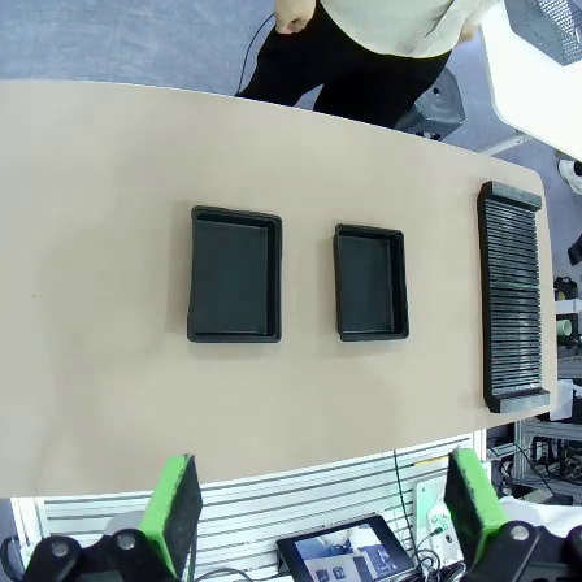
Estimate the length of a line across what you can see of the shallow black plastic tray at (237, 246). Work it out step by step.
Real size ≈ 13.1 cm
Edge pixels: (191, 274), (279, 275)
Size in the image = √((279 − 191)² + (275 − 274)²) = 88 px
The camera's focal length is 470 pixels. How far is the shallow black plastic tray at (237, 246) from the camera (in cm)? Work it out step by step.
Distance from the camera = focal length × real size / size in the image = 470 × 13.1 / 88 = 70.0 cm
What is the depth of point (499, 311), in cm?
92.9
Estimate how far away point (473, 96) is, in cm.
227.9
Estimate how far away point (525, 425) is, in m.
2.064
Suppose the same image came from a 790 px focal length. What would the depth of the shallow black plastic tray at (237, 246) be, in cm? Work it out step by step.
Distance from the camera = focal length × real size / size in the image = 790 × 13.1 / 88 = 117.6 cm
